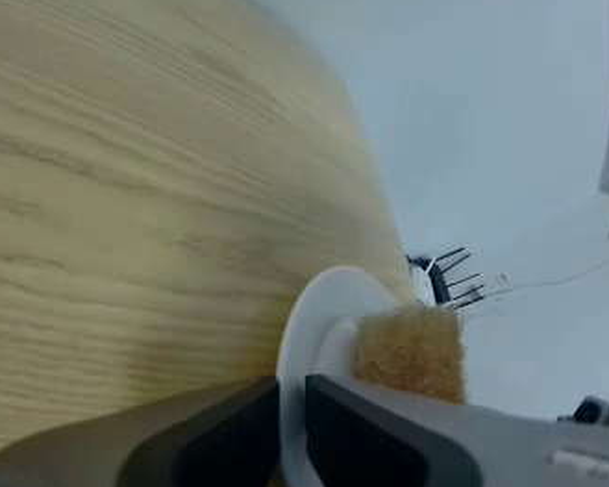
closer to camera (the surface at (87, 234) vs the surface at (273, 67)): The surface at (87, 234).
how much farther the surface at (330, 23) is than the surface at (43, 99): 12 inches.
the surface at (36, 332) / the surface at (43, 99) distance: 4 inches.
